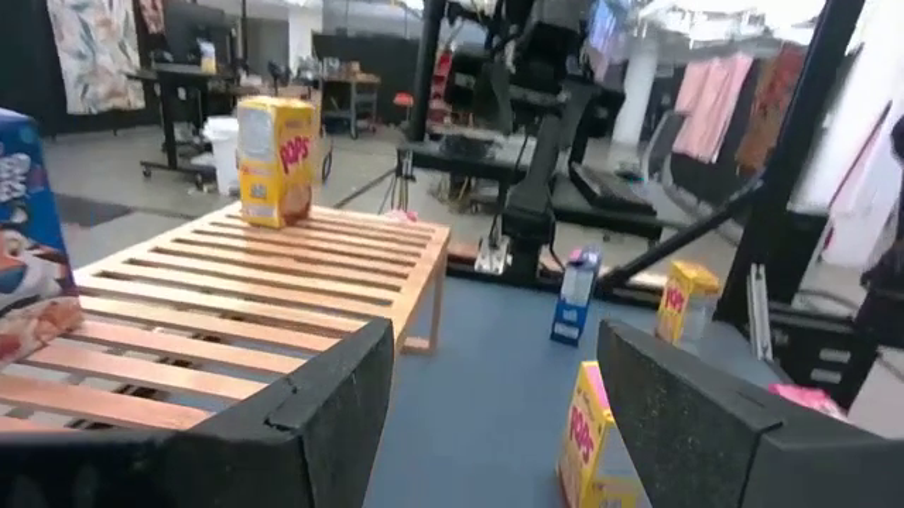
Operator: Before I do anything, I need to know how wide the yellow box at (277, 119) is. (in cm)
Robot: about 8.1 centimeters
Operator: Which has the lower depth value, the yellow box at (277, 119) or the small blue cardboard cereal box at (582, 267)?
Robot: the yellow box
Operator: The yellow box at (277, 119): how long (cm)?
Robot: about 12.4 centimeters
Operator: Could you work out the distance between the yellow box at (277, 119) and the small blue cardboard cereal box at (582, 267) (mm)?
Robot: about 406 millimeters
